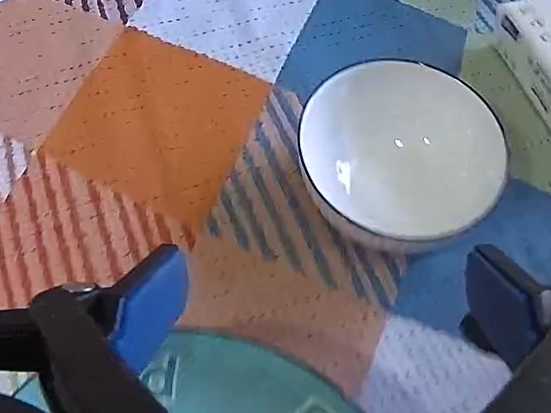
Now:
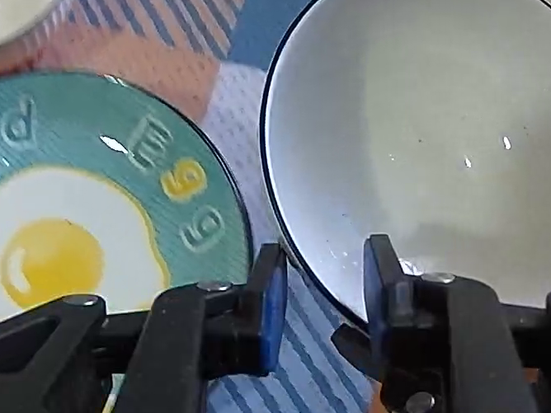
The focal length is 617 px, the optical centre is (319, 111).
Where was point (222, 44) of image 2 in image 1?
[389, 291]
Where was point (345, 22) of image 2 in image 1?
out of view
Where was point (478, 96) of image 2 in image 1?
out of view
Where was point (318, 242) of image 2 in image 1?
out of view
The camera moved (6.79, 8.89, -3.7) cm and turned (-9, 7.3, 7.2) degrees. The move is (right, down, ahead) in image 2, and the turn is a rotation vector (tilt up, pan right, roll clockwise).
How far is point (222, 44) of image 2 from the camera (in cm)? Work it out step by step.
In image 1: (389, 291)
Lens distortion: too large to triangulate
Depth: about 39.5 cm
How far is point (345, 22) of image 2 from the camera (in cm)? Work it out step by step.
In image 1: out of view, so can't triangulate
Depth: about 17.5 cm
